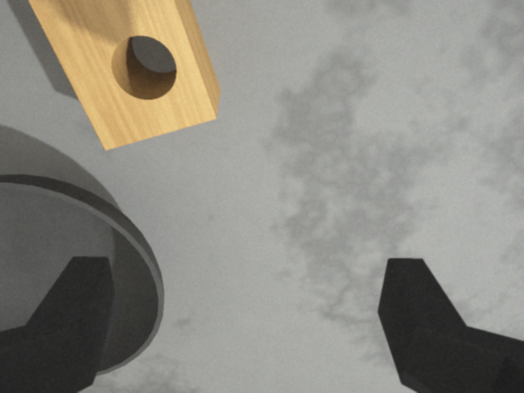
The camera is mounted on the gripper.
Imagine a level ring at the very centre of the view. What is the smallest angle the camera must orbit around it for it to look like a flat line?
59 deg
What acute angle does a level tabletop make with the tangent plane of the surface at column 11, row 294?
33 deg
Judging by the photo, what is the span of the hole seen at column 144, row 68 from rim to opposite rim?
26 millimeters
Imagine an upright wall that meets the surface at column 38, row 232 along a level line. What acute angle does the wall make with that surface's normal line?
0 deg
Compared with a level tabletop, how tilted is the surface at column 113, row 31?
0 deg
